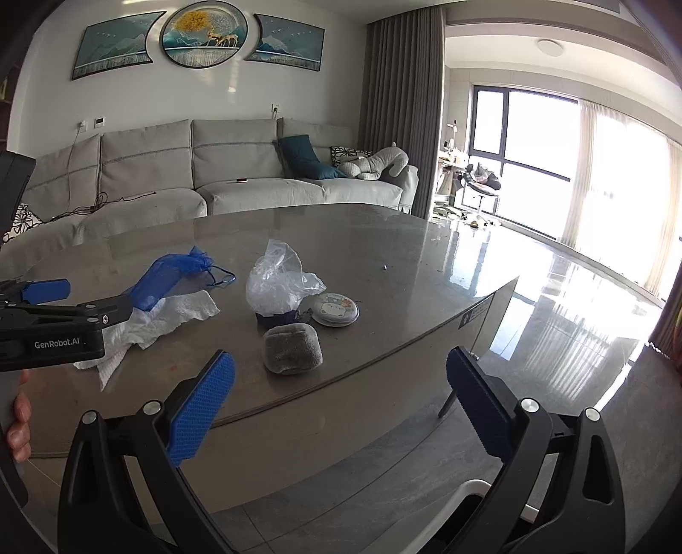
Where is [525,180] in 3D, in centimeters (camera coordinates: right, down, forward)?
(260.8, -139.7, 282.0)

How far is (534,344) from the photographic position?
88.9 cm

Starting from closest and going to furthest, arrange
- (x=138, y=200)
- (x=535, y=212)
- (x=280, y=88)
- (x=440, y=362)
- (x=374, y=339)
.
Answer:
(x=374, y=339), (x=440, y=362), (x=138, y=200), (x=280, y=88), (x=535, y=212)

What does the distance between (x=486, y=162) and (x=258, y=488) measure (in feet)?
14.061

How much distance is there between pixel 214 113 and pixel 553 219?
4086mm

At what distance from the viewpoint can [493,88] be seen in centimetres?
263.0

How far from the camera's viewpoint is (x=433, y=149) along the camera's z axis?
198.7 cm

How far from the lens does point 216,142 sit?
5.171 ft

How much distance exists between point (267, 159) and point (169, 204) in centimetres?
98.3

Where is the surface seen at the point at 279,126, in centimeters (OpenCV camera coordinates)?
(-50.9, -128.1, 187.5)

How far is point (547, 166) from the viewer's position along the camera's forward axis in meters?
2.463

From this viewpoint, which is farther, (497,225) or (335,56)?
(497,225)

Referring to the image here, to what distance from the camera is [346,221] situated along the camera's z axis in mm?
710

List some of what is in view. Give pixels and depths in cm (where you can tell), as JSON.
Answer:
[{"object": "grey sectional sofa", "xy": [239, 169], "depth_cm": 169.4}, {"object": "small dark cup", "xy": [277, 318]}]

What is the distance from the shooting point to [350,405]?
10.54 inches

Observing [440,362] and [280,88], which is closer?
[440,362]

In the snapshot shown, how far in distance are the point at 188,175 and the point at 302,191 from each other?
2.812ft

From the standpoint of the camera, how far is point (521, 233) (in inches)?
117.40
